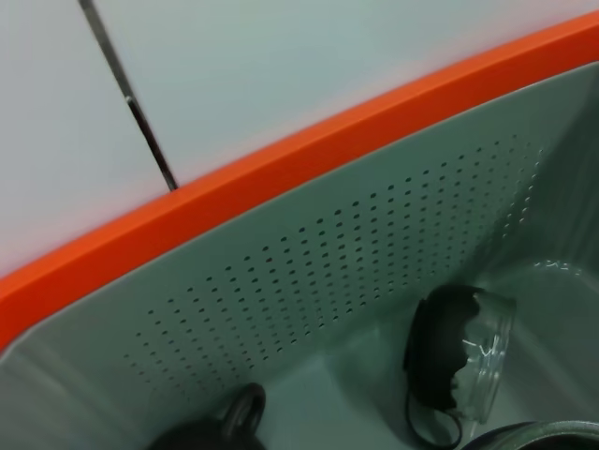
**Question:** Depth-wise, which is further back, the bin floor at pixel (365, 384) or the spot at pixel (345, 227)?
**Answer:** the bin floor at pixel (365, 384)

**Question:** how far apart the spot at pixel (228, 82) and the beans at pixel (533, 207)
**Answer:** not in view

